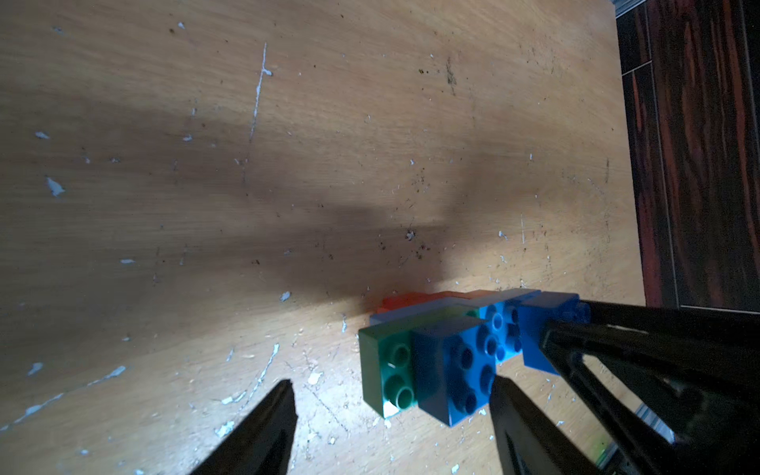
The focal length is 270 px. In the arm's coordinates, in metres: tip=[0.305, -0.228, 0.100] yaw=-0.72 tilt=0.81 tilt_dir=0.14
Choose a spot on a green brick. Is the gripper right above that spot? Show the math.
Green brick: at (388, 370)
Going straight down, the gripper lands at: (376, 383)
Error right in the image: about 0.005 m
Error up in the image: about 0.004 m
Image right, in the arm's axes = (cos(yaw), sin(yaw)) = (cos(-0.72), sin(-0.72)) = (0.752, -0.659)
Image up, in the arm's axes = (-sin(yaw), cos(yaw)) = (0.659, 0.752)
Move = error right * image right + error up * image up = 0.005 * (0.752, -0.659) + 0.004 * (0.659, 0.752) = (0.006, 0.000) m
Target = tip + move = (0.305, -0.228) + (0.006, 0.000) = (0.311, -0.228) m
Distance to move = sqrt(0.006^2 + 0.000^2) = 0.006 m
Lined up (within 0.02 m)? 0.006 < 0.02, so yes
